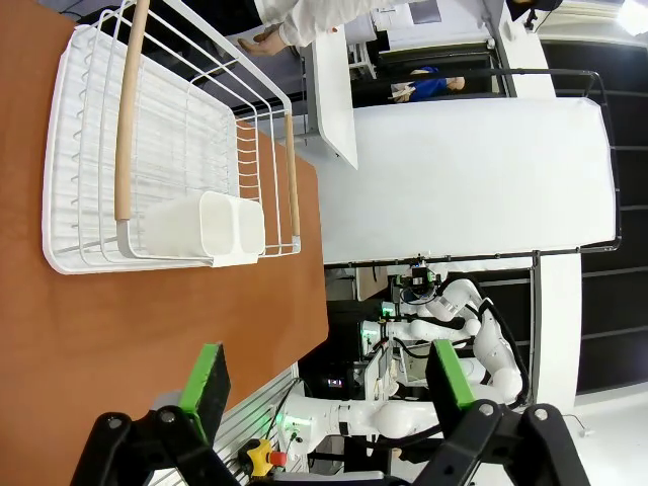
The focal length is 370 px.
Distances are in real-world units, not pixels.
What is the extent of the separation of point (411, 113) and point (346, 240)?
72.4 centimetres

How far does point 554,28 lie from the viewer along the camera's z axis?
3187 mm

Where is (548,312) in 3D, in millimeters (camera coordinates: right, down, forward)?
(2734, 767, 3831)

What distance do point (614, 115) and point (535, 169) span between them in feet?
10.183

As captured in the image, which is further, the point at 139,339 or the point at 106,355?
the point at 139,339

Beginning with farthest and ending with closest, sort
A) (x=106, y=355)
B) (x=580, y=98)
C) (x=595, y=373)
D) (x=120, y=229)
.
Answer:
(x=595, y=373), (x=580, y=98), (x=106, y=355), (x=120, y=229)

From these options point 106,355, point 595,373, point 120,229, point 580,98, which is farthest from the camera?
point 595,373

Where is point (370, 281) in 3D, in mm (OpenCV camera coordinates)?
(298, 207, 2287)

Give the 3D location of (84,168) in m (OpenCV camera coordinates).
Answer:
(-0.289, -0.098, 0.375)

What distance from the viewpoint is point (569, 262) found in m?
3.681

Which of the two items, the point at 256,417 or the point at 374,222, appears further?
the point at 374,222

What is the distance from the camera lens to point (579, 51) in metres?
3.257

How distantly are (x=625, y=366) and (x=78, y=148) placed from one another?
17.419 ft

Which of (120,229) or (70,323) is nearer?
(120,229)

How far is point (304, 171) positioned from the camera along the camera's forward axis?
114.6 cm

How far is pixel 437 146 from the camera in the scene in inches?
66.97

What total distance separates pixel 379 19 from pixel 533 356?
437.4 centimetres

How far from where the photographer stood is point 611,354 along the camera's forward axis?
3412 mm

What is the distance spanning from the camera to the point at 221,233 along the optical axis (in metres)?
0.425

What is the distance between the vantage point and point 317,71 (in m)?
1.263

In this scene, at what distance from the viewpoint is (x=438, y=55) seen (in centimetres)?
426.2

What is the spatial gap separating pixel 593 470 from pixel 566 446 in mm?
3938

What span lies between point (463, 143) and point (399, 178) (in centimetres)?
37.0
